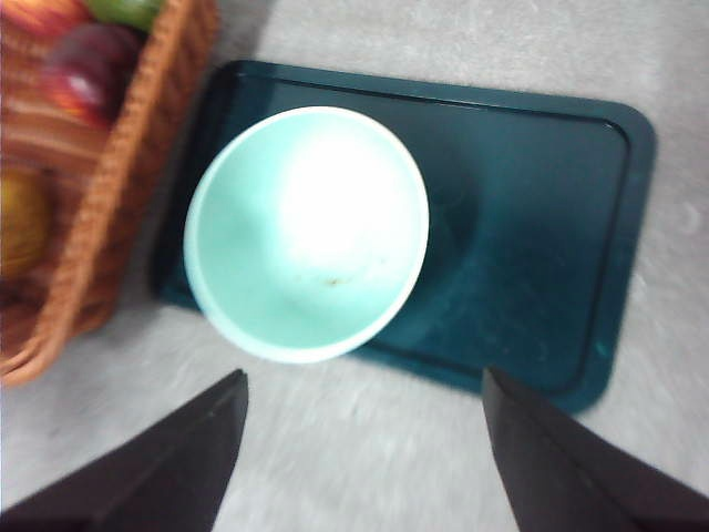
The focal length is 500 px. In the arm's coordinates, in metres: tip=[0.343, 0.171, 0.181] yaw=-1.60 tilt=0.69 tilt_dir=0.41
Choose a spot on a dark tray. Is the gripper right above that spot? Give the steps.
Dark tray: pixel (537, 177)
Where the gripper would land: (453, 387)
Offset right in the picture ≈ 0.047 m
Offset up in the picture ≈ 0.108 m
Picture right, in the arm's axes = (cos(yaw), sin(yaw)) = (cos(-1.60), sin(-1.60)) = (-0.029, -1.000)
Picture up, in the arm's axes = (-sin(yaw), cos(yaw)) = (1.000, -0.029)
Move = offset right × picture right + offset up × picture up = 0.047 × (-0.029, -1.000) + 0.108 × (1.000, -0.029) = (0.107, -0.050) m
Target = tip + move = (0.343, 0.171) + (0.107, -0.050) = (0.450, 0.121) m
Distance to move = √(0.107² + (-0.050)²) = 0.118 m
Lined up (within 0.02 m)? 0.118 ≥ 0.02, so no
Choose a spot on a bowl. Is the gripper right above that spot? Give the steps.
Bowl: pixel (306, 229)
Where the gripper would land: (453, 387)
Offset right in the picture ≈ -0.082 m
Offset up in the picture ≈ 0.088 m
Picture right, in the arm's axes = (cos(yaw), sin(yaw)) = (cos(-1.60), sin(-1.60)) = (-0.029, -1.000)
Picture up, in the arm's axes = (-sin(yaw), cos(yaw)) = (1.000, -0.029)
Move = offset right × picture right + offset up × picture up = -0.082 × (-0.029, -1.000) + 0.088 × (1.000, -0.029) = (0.090, 0.079) m
Target = tip + move = (0.343, 0.171) + (0.090, 0.079) = (0.433, 0.250) m
Distance to move = √(0.090² + 0.079²) = 0.120 m
Lined up (within 0.02 m)? 0.120 ≥ 0.02, so no
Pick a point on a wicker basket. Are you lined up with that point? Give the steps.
Wicker basket: pixel (102, 174)
Where the gripper would land: (453, 387)
Offset right in the picture ≈ -0.172 m
Offset up in the picture ≈ 0.107 m
Picture right, in the arm's axes = (cos(yaw), sin(yaw)) = (cos(-1.60), sin(-1.60)) = (-0.029, -1.000)
Picture up, in the arm's axes = (-sin(yaw), cos(yaw)) = (1.000, -0.029)
Move = offset right × picture right + offset up × picture up = -0.172 × (-0.029, -1.000) + 0.107 × (1.000, -0.029) = (0.112, 0.169) m
Target = tip + move = (0.343, 0.171) + (0.112, 0.169) = (0.455, 0.340) m
Distance to move = √(0.112² + 0.169²) = 0.203 m
Lined up (within 0.02 m)? 0.203 ≥ 0.02, so no
